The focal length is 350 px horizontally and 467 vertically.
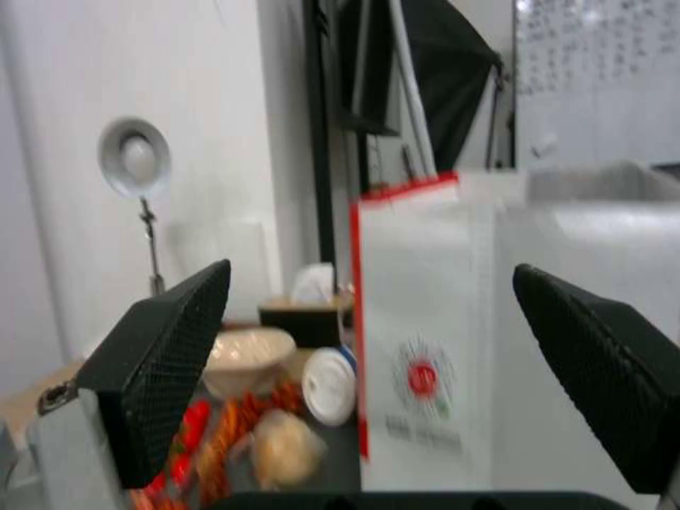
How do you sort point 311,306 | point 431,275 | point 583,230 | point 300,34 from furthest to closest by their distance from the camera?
point 300,34 → point 311,306 → point 431,275 → point 583,230

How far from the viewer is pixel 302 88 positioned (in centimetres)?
104.7

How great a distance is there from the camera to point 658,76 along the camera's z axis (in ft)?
6.535

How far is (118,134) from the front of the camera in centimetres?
64.8

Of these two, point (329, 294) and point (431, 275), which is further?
point (329, 294)

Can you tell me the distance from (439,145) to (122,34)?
3.406 ft

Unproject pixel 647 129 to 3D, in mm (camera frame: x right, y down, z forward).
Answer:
(1836, -587, 2048)

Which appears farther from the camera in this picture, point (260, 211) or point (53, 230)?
point (53, 230)

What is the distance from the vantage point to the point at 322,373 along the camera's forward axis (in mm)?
553

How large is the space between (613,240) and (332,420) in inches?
17.74

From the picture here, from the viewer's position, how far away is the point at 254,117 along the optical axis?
0.880 meters

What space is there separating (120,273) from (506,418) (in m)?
1.227

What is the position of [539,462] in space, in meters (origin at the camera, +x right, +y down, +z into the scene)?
(0.116, 0.089, 0.200)

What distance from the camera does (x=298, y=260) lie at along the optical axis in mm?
1022

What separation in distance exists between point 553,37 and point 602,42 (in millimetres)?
266

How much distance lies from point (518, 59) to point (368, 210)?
2.442m

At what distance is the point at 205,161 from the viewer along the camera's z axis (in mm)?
946

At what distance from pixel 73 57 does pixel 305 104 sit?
0.714 meters

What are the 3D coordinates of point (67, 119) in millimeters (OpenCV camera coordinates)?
(-871, -334, 1081)

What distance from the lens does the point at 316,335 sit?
802 mm

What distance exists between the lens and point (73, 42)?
3.370 feet

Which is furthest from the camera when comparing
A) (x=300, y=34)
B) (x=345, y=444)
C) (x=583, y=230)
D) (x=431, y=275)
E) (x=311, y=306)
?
(x=300, y=34)

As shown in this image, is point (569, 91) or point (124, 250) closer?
point (124, 250)
